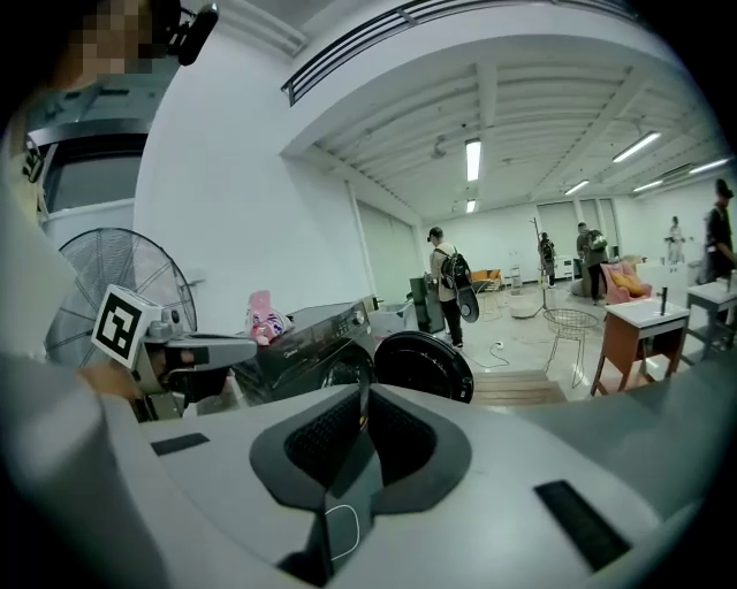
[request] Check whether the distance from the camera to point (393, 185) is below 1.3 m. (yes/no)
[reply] No.
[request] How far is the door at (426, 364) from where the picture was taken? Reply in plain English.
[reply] Looks like 0.65 m.
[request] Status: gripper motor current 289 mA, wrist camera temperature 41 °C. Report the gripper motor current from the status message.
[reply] The gripper motor current is 289 mA.
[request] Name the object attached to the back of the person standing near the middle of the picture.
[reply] It is a black backpack.
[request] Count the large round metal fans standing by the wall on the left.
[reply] One fan
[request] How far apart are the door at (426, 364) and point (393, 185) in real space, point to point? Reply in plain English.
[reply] Roughly 3.42 m in a straight line.
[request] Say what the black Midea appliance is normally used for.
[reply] Washing clothes
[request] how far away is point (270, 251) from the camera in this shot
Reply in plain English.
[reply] I'd say 1.24 m.
